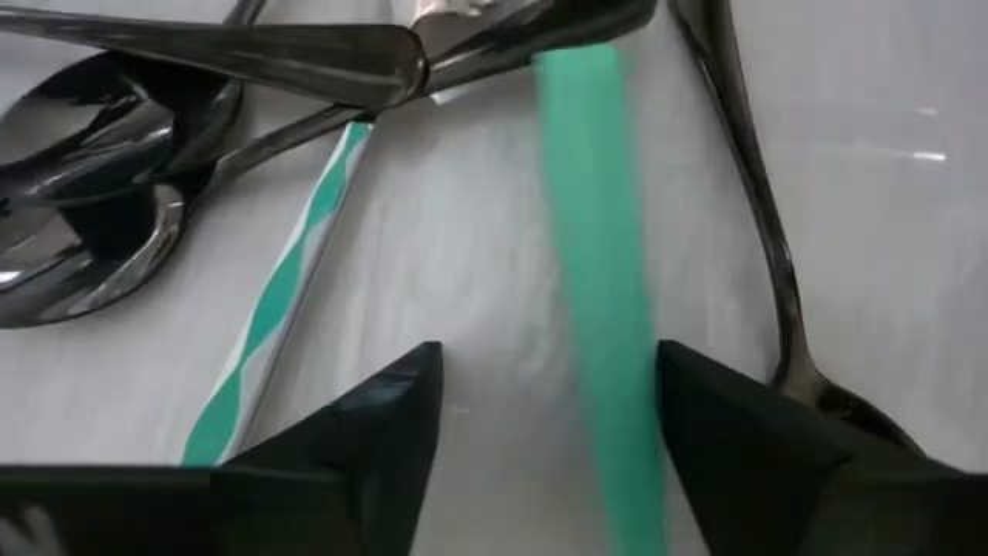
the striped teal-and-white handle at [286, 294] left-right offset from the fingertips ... 0.055 m left
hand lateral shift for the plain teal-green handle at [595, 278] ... 0.010 m right
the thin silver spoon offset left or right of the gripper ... 0.050 m right
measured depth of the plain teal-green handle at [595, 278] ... 0.105 m
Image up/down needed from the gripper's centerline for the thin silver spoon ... up
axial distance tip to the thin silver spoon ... 0.012 m
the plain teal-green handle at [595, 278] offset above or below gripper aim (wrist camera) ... 0.020 m up
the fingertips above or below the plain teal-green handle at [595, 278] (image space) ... below
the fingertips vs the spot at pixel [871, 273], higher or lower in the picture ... lower
